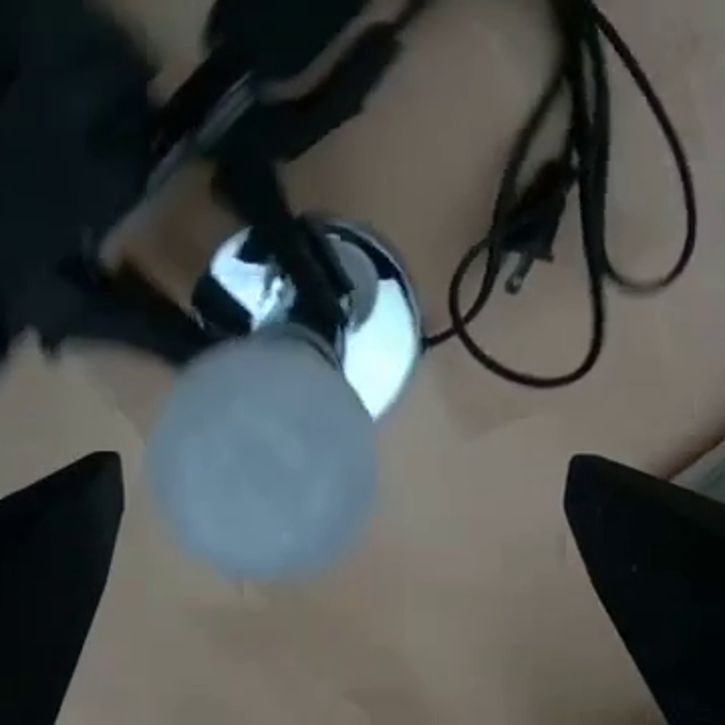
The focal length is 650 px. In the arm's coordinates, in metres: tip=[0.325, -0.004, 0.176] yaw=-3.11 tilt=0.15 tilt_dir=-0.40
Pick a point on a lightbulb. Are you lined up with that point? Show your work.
Lightbulb: pixel (260, 454)
Going straight down, the gripper lands at: (361, 287)
Offset right in the picture ≈ -0.020 m
Offset up in the picture ≈ -0.015 m
Picture right, in the arm's axes = (cos(yaw), sin(yaw)) = (cos(-3.11), sin(-3.11)) = (-1.000, -0.032)
Picture up, in the arm's axes = (-sin(yaw), cos(yaw)) = (0.032, -1.000)
Move = offset right × picture right + offset up × picture up = -0.020 × (-1.000, -0.032) + (-0.015) × (0.032, -1.000) = (0.020, 0.016) m
Goal = tip + move = (0.325, -0.004) + (0.020, 0.016) = (0.345, 0.012) m
Distance to move = √(0.020² + 0.016²) = 0.026 m
Lined up (within 0.02 m)? 0.026 ≥ 0.02, so no
